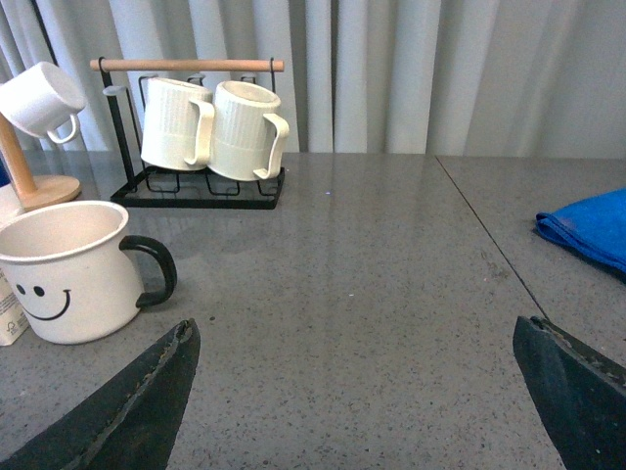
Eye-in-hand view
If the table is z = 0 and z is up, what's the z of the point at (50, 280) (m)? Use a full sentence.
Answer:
Measured up from the table, the point at (50, 280) is at 0.069m.
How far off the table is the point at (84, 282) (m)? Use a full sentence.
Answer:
Relative to the table, the height of the point at (84, 282) is 0.060m.
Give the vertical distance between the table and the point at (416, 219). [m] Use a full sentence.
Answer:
Relative to the table, the height of the point at (416, 219) is 0.000m.
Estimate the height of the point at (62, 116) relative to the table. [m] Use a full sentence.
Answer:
Measured up from the table, the point at (62, 116) is at 0.119m.
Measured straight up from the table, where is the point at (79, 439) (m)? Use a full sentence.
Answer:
Measured up from the table, the point at (79, 439) is at 0.168m.
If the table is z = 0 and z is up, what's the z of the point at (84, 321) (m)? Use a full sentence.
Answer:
The point at (84, 321) is 0.026m above the table.
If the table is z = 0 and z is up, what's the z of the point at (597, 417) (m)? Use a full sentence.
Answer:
Measured up from the table, the point at (597, 417) is at 0.160m.
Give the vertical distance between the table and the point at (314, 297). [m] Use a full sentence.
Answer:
The point at (314, 297) is 0.000m above the table.
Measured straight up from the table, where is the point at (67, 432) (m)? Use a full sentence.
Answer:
The point at (67, 432) is 0.168m above the table.
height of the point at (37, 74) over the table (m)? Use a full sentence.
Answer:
Relative to the table, the height of the point at (37, 74) is 0.168m.
